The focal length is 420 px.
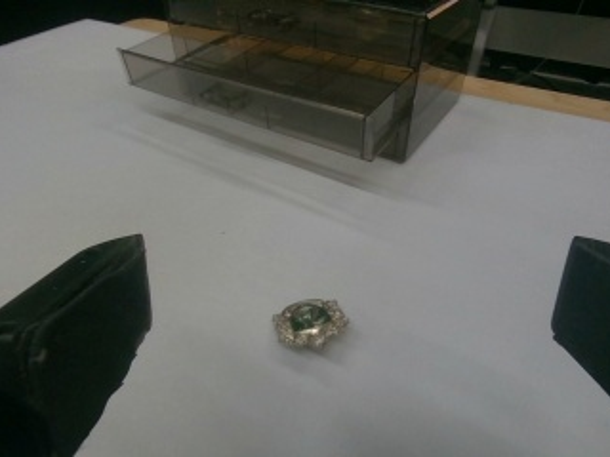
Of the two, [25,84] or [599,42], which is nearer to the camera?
[25,84]

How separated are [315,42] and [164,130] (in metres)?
0.151

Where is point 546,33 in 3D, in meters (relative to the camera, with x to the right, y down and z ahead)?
(0.890, -0.721, 1.512)

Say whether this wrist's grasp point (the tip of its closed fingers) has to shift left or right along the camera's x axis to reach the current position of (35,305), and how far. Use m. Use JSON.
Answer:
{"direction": "left", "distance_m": 0.049}

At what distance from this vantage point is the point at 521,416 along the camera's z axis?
0.568ft

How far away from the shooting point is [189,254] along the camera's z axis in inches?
9.74

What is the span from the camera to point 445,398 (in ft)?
0.588

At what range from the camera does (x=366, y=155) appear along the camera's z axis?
25.2 centimetres

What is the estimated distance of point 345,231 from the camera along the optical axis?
25.9 centimetres

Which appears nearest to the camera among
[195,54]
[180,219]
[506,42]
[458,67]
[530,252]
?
[530,252]

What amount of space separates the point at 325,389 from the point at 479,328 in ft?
0.275

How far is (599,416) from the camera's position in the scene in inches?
6.78

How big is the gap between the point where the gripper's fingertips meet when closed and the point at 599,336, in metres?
0.059

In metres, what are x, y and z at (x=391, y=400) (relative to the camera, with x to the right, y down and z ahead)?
(0.038, 0.075, 0.179)

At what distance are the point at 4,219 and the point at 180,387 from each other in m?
0.185

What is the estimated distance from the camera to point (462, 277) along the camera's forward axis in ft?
0.755

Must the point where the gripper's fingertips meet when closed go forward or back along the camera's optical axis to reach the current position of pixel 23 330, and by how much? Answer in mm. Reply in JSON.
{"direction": "back", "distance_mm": 57}

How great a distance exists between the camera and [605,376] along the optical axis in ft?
0.251

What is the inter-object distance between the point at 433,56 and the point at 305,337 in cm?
20.9

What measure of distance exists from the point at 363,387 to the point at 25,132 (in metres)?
0.358

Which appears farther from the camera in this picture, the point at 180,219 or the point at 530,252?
the point at 180,219

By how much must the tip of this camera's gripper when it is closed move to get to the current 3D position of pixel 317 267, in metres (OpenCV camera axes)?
(-0.003, 0.014, 0.125)

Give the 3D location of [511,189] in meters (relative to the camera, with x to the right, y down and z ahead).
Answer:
(0.144, -0.027, 0.287)

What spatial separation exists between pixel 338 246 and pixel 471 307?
81 millimetres

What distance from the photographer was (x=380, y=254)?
245 millimetres

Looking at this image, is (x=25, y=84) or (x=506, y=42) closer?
(x=25, y=84)

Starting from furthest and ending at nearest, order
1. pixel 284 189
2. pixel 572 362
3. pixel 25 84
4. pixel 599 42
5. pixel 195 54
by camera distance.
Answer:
pixel 599 42 > pixel 25 84 > pixel 195 54 > pixel 284 189 > pixel 572 362
